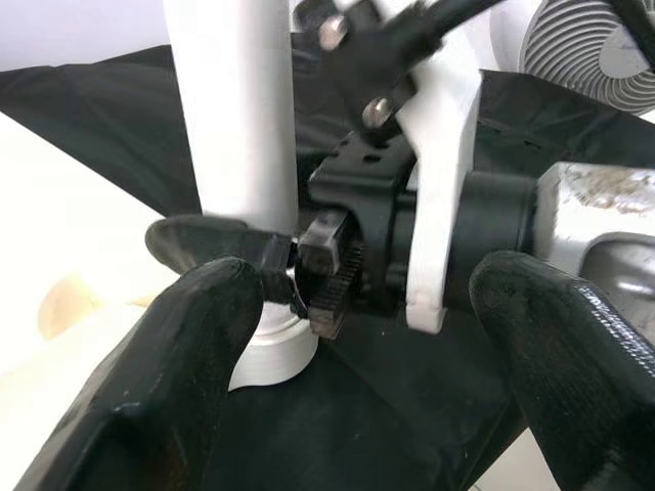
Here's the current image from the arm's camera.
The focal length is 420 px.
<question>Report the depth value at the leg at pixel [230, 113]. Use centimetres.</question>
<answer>The z-distance from the camera to the leg at pixel [230, 113] is 13.7 centimetres.</answer>
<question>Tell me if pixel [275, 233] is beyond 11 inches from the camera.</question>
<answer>no</answer>
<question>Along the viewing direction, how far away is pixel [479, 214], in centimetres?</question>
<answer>From where the picture was taken, pixel [479, 214] is about 11.9 centimetres away.</answer>
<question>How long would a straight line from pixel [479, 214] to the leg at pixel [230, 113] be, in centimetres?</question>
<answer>From pixel [479, 214] to the leg at pixel [230, 113] it is 8.5 centimetres.</answer>
